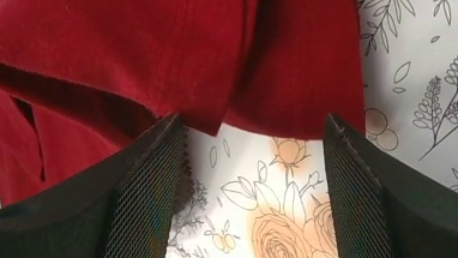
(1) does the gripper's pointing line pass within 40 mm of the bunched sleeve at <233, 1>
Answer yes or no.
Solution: Yes
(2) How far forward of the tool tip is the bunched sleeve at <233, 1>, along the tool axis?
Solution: 30 mm
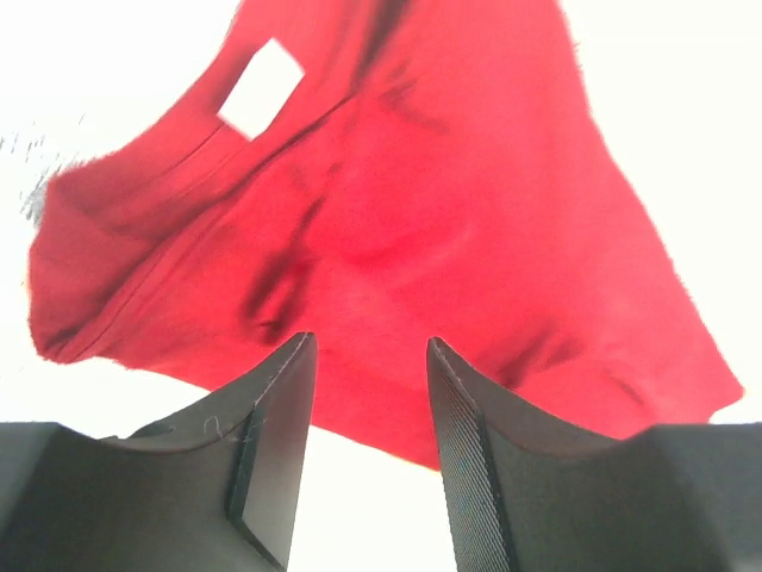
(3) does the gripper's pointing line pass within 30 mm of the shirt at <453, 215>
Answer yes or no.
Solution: No
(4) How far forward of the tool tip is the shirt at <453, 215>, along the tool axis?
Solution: 97 mm
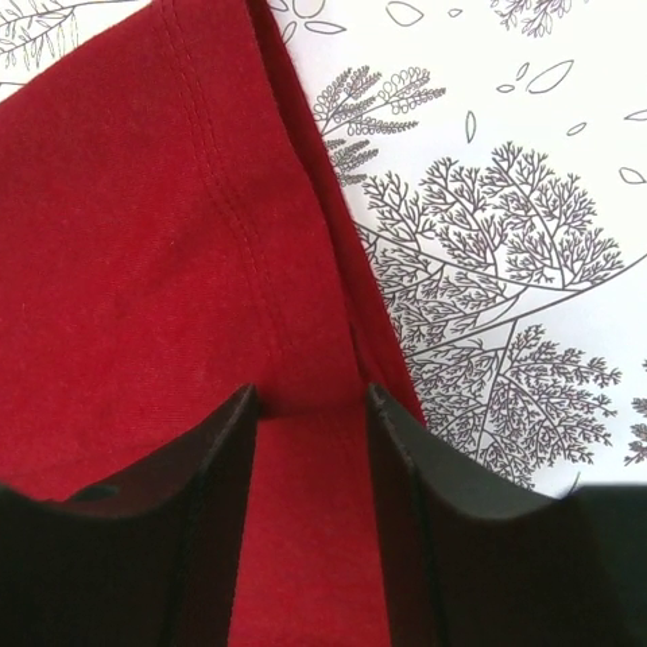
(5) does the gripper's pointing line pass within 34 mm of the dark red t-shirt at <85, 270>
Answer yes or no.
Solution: No
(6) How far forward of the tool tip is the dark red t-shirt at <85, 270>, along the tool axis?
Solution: 39 mm
